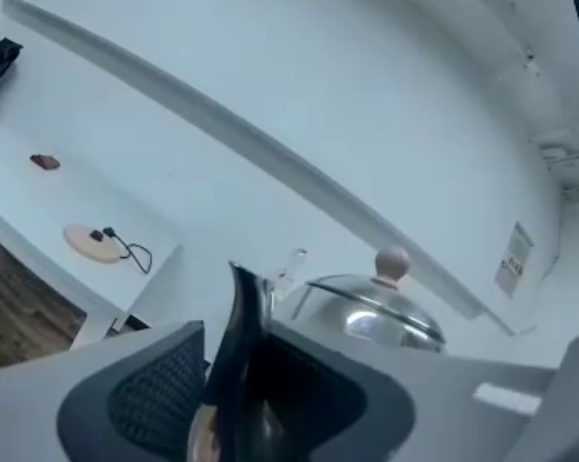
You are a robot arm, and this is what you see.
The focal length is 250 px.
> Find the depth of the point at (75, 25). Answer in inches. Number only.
37.1
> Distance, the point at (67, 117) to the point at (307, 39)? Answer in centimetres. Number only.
166.0
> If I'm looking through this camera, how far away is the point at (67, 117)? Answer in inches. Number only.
45.1
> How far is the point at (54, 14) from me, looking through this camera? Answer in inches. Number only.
34.1
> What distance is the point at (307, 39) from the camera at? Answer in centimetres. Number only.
131.6
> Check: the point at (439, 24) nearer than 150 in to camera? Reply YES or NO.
YES.
